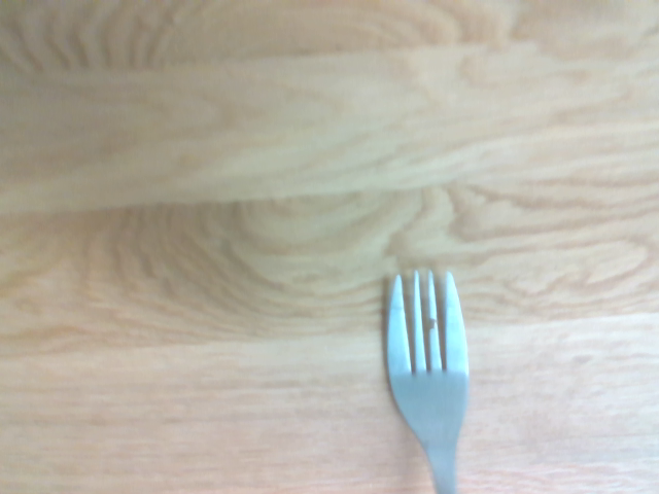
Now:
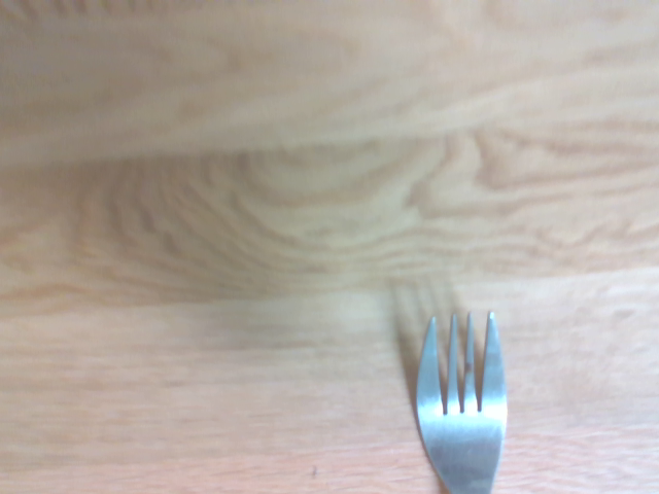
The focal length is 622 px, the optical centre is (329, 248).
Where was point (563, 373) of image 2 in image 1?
[528, 411]
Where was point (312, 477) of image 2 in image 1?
out of view
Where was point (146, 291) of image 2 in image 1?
[145, 333]
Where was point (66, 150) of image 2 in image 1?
[73, 202]
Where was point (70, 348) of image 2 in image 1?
[74, 385]
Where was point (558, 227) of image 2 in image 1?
[524, 277]
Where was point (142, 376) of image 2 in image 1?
[140, 411]
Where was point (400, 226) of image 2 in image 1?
[379, 274]
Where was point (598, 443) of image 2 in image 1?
[560, 476]
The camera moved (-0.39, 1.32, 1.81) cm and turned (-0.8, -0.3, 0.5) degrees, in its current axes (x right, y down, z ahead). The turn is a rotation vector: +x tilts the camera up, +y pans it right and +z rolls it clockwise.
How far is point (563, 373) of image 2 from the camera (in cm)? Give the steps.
Match in image 1: (528, 411)
Lens distortion: small
Corrected for the turn = (528, 411) rotated by (0.8, 0.3, -0.5) degrees = (532, 400)
Parallax in x = 532 - 563 = -31 px
Pixels from centre = 532 - 329 = 203 px
Depth = (focal length * move right - pixels from centre * move ahead) / parallax = (622 * (-0.39) - 203 * 1.81) / (-31) = (-242.58 - 367.43) / (-31) = -610.01 / (-31) = 19.7 cm
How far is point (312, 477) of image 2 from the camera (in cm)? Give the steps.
Match in image 1: out of view, so can't triangulate
Estimated depth: about 20.2 cm
